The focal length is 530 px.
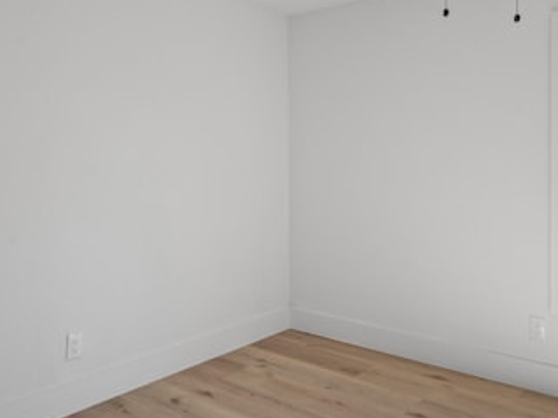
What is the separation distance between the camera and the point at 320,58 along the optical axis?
394 centimetres

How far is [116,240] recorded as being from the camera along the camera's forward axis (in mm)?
3019

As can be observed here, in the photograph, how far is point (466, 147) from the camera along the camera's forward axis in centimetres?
327

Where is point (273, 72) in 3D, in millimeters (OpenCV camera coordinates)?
(-42, -1065, 4033)

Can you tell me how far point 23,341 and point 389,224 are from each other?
2327mm

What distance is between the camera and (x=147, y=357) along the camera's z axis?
3.22m

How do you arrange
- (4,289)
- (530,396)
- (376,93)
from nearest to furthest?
(4,289) → (530,396) → (376,93)

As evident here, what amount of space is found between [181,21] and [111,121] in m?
0.84

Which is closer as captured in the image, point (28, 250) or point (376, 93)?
point (28, 250)

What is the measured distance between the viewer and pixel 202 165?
138 inches

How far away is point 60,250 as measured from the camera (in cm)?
277

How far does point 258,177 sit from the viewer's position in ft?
13.0

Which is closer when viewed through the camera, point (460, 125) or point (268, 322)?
point (460, 125)

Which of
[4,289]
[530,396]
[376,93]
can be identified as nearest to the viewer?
[4,289]

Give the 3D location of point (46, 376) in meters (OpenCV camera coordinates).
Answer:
(-1.18, 0.84, 2.76)

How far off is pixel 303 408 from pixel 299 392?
20cm

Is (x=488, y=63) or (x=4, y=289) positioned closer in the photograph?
(x=4, y=289)

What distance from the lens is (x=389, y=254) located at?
369 centimetres

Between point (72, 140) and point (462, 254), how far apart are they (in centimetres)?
239

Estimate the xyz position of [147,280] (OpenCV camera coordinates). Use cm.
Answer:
(-79, 42, 321)

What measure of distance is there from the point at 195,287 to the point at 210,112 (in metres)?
1.17

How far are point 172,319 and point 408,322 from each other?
61.2 inches

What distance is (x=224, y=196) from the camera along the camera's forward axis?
3698 mm
